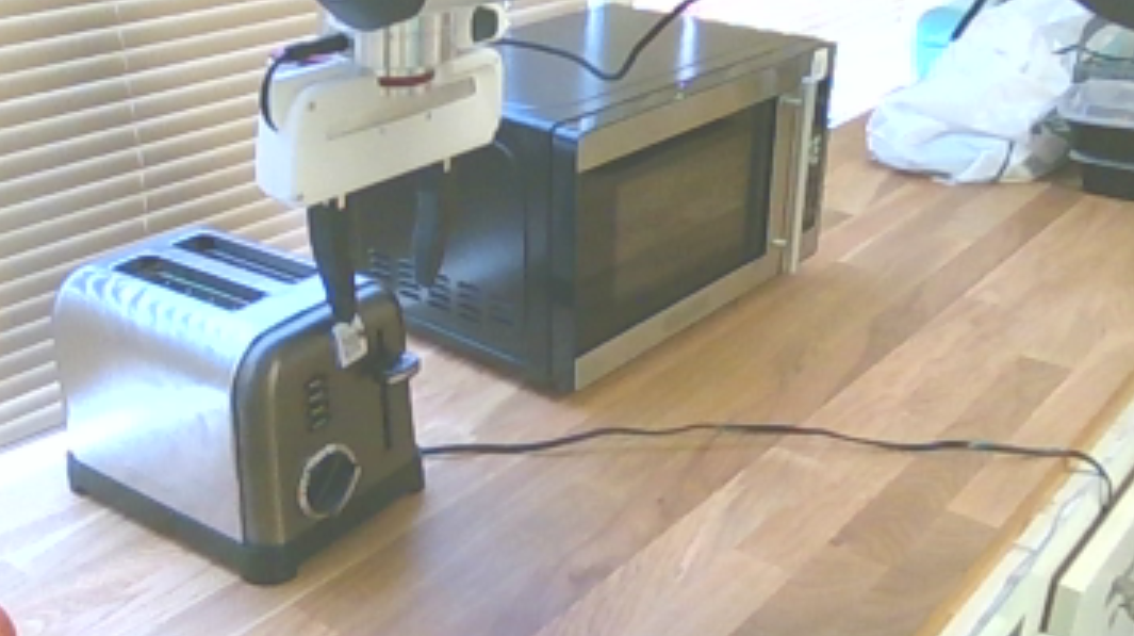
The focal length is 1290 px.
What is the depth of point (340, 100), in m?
0.786
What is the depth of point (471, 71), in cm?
87.7
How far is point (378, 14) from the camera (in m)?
0.658
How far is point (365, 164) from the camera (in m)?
0.823
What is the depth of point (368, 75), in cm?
79.9
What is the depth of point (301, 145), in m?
0.774
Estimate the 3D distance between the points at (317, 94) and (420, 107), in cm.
9.5
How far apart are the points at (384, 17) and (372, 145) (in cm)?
16.8
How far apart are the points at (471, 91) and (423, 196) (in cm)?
8.1
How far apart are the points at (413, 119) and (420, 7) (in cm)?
17.5
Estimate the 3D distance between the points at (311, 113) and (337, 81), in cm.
2.7
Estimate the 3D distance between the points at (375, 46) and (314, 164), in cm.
8.0
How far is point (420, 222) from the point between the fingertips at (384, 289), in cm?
5.5
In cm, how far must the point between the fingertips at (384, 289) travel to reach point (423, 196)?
7.1
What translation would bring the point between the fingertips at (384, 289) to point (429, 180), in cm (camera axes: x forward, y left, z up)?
-0.9, -3.2, 7.5
